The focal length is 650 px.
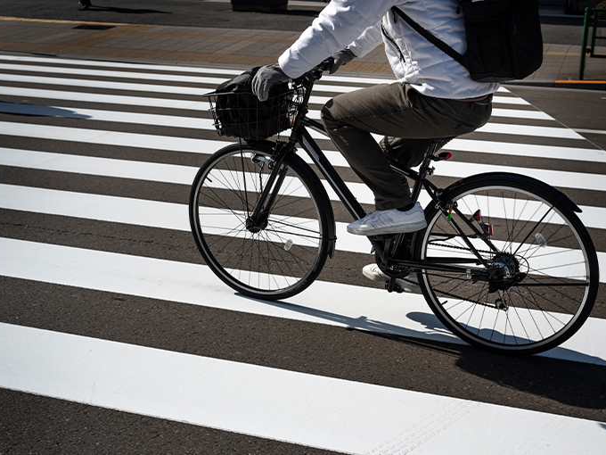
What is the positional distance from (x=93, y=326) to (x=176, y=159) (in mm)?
3286

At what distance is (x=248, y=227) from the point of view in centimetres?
373

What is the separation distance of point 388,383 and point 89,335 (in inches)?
61.1

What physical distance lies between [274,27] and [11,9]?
29.3 feet

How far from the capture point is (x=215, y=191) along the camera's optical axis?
4.42 m

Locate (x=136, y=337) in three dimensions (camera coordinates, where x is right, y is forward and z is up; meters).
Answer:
(-0.85, 3.38, -0.56)

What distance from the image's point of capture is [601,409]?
2770mm

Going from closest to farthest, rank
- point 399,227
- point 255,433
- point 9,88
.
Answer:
point 255,433, point 399,227, point 9,88

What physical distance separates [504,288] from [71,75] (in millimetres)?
9795

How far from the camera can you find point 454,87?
110 inches

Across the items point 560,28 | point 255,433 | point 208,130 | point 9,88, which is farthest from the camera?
point 560,28

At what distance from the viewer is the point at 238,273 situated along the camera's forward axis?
4043mm

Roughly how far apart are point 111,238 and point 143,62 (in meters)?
8.88

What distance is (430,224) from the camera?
321cm

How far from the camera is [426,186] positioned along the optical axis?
10.4 ft

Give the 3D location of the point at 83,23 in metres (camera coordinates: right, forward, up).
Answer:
(-5.75, 17.32, 5.33)

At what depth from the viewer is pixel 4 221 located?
4.96m

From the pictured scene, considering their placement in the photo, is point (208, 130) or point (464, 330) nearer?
point (464, 330)

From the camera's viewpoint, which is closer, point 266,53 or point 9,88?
point 9,88

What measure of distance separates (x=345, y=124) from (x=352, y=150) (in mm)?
128

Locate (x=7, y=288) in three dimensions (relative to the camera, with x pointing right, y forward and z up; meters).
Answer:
(-1.73, 3.90, -0.36)

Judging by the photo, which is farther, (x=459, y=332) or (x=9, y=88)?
(x=9, y=88)

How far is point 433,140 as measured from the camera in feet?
10.0
